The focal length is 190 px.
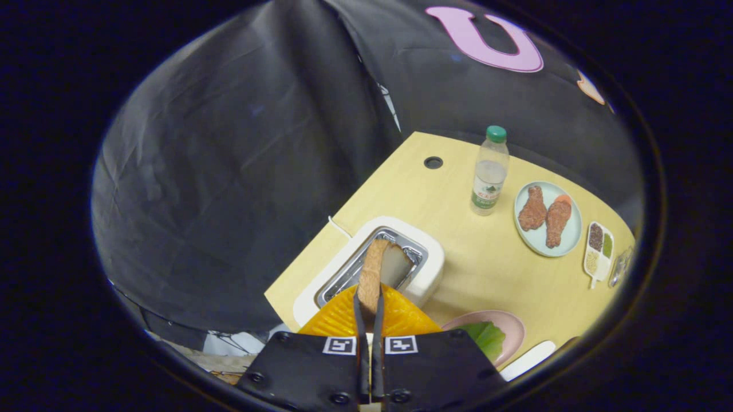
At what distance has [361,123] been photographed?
1.984 feet

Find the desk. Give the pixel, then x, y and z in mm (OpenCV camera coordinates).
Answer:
[492,269], at (238, 125, 297)

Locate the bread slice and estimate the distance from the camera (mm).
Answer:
[373, 273], 132 mm

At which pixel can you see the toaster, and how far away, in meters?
(426,252), 0.204 meters

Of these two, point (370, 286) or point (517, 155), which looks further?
point (517, 155)

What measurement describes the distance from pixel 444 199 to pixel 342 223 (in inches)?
10.63

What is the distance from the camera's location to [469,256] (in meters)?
0.332

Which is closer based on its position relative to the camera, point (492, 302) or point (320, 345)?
point (320, 345)

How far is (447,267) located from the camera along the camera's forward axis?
0.336 metres

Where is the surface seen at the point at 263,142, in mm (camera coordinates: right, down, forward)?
(-292, -220, 414)

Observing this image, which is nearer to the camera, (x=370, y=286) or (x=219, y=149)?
(x=370, y=286)

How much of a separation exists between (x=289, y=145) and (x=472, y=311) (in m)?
0.638

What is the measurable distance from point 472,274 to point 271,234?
577mm

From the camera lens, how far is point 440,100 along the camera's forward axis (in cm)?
47.8

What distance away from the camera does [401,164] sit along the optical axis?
553mm

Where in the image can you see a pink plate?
(512, 323)

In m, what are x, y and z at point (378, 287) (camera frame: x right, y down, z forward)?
(0.005, 0.060, 0.123)

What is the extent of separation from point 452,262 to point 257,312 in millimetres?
903

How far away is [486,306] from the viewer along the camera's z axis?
259 mm

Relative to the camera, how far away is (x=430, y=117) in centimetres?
56.8

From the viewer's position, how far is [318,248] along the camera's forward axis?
46.0 centimetres
